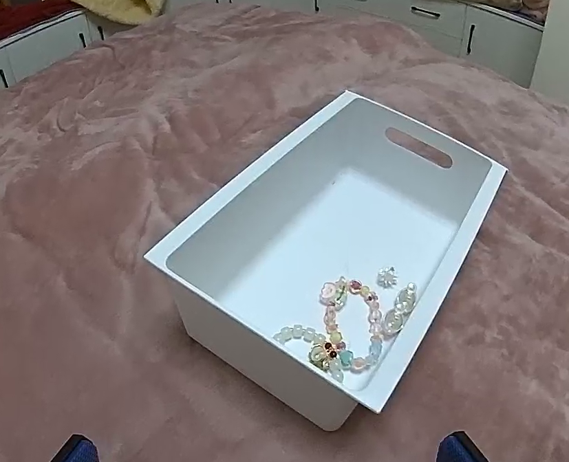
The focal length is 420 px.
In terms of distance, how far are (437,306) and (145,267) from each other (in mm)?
270

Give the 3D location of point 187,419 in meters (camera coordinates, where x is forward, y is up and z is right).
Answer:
(0.294, -0.142, -0.075)

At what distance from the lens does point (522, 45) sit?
1380mm

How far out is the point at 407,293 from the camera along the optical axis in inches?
15.16

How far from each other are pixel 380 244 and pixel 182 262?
0.214 m

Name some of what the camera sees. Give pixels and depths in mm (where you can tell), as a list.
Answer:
- small clear beaded charm (388, 274)
- pink plush blanket (53, 272): 381 mm

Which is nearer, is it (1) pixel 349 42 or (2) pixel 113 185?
(2) pixel 113 185

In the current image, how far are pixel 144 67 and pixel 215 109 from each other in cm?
38.2

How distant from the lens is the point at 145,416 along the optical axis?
29.2cm

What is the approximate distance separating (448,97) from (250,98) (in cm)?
34.8

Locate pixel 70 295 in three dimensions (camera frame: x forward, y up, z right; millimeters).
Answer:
(366, -55, -205)

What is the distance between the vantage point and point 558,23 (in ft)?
3.291

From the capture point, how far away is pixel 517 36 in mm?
1380

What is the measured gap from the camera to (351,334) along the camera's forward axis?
1.168ft

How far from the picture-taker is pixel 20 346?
1.062ft

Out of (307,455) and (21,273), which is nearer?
(307,455)

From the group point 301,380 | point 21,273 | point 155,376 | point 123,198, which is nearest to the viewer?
point 301,380

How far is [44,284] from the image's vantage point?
37.1 cm
